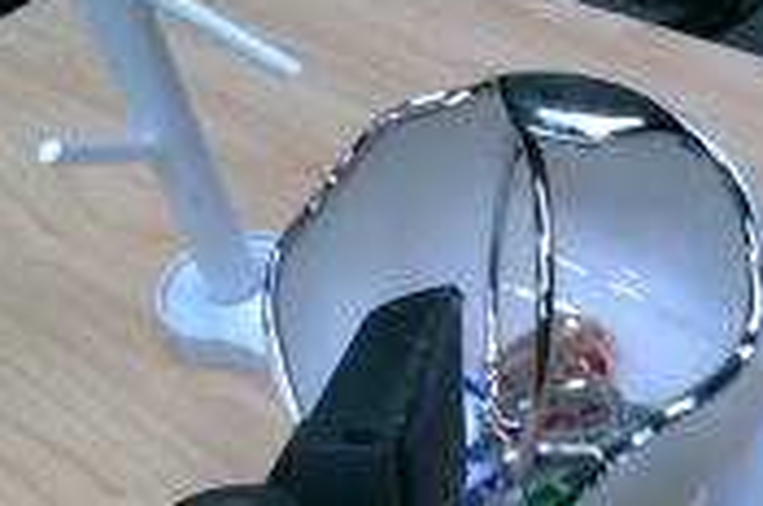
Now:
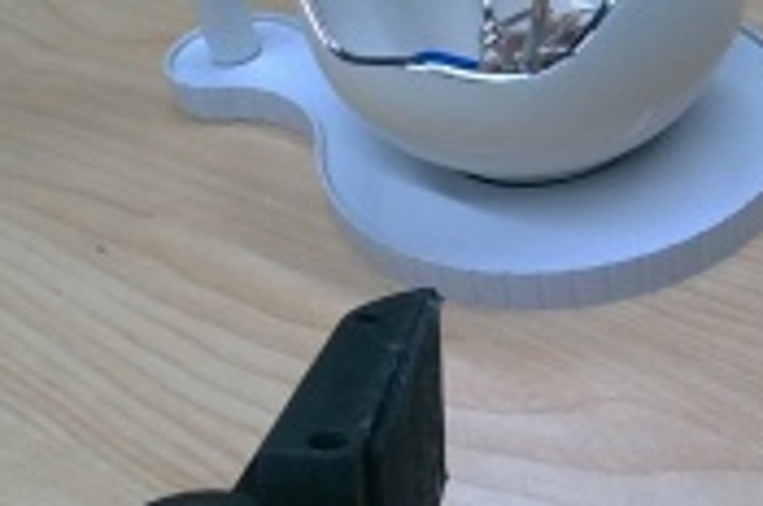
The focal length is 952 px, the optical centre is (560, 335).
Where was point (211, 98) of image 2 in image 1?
[201, 346]
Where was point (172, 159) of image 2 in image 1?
[153, 412]
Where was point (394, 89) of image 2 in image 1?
hidden
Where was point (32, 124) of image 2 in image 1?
[18, 338]
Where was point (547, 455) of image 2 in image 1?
out of view
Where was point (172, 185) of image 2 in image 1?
[148, 451]
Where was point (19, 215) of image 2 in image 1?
out of view
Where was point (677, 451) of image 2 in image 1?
out of view
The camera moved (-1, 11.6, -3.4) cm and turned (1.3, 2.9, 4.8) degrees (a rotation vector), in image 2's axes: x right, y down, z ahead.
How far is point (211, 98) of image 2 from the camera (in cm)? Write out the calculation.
Same point in image 1: (201, 346)
Lens distortion: small
With the camera's turn undone = (201, 346) rotated by (-1.3, -2.9, -4.8) degrees = (148, 401)
Shift in y = 401 - 98 = 303 px
Pixels from centre = 401 - 335 = 66 px
Depth = (focal length · move down - pixels from centre · move ahead) / shift = (952 · 11.6 - 66 · (-3.4)) / 303 = (11043.2 - (-224.4)) / 303 = 11267.6 / 303 = 37.2 cm
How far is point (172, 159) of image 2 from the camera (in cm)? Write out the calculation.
Same point in image 1: (153, 412)
Lens distortion: small
With the camera's turn undone = (153, 412) rotated by (-1.3, -2.9, -4.8) degrees = (103, 473)
Shift in y = 473 - 159 = 314 px
Pixels from centre = 473 - 335 = 138 px
Depth = (focal length · move down - pixels from centre · move ahead) / shift = (952 · 11.6 - 138 · (-3.4)) / 314 = (11043.2 - (-469.2)) / 314 = 11512.4 / 314 = 36.7 cm
